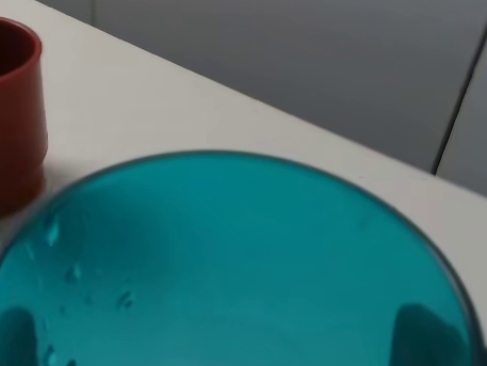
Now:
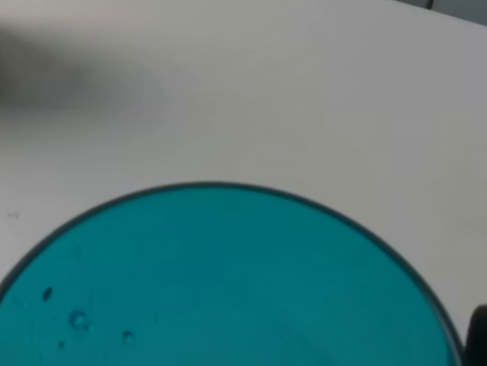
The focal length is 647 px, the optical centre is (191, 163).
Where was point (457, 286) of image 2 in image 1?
out of view
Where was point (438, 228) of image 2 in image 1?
out of view
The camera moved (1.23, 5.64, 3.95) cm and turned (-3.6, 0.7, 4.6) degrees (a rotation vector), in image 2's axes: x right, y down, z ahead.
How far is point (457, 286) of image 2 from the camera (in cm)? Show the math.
Same point in image 1: out of view, so can't triangulate
Depth: about 21.9 cm
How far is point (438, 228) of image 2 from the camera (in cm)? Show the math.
Same point in image 1: out of view, so can't triangulate
Depth: about 23.8 cm
